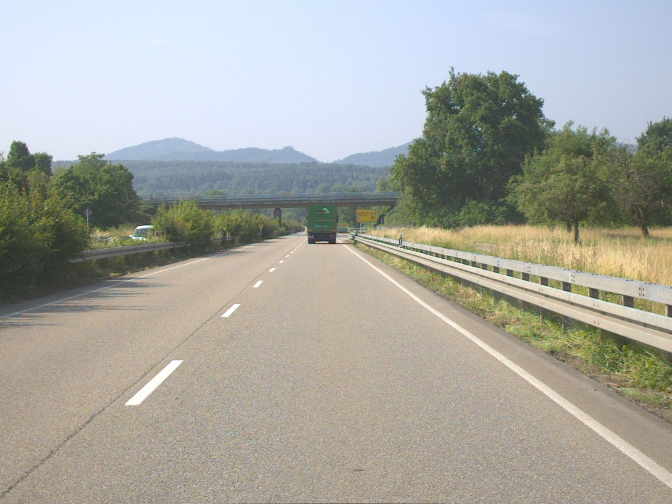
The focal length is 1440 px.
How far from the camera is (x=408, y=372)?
15047 millimetres

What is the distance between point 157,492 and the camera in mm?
8131

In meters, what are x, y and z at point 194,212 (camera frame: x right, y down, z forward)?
(-7.19, -1.97, 73.17)

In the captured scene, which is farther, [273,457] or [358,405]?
[358,405]

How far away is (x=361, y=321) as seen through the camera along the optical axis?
23003mm

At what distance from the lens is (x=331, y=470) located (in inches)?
353

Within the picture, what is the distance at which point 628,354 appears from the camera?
1579 centimetres

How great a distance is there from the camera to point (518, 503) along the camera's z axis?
8.00 meters

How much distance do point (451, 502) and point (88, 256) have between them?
101ft

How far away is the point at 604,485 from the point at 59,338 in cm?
1135

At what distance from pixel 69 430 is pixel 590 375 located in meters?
6.19

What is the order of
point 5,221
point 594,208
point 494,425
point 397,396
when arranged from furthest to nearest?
point 594,208 → point 5,221 → point 397,396 → point 494,425

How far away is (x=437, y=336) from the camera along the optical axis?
19.9 meters

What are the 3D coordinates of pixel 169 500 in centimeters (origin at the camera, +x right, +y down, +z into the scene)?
(-92, 137, 799)

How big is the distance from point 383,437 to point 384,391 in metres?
2.95

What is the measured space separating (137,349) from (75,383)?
3.70 meters

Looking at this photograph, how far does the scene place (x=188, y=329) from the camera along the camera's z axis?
2072cm

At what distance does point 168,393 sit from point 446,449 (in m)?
3.84

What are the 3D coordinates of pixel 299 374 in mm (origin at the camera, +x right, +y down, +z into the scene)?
(-374, 1242, 14652)

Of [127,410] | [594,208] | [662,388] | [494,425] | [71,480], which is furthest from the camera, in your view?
[594,208]

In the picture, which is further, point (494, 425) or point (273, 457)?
point (494, 425)

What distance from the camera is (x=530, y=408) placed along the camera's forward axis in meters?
12.1

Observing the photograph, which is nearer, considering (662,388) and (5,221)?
(662,388)
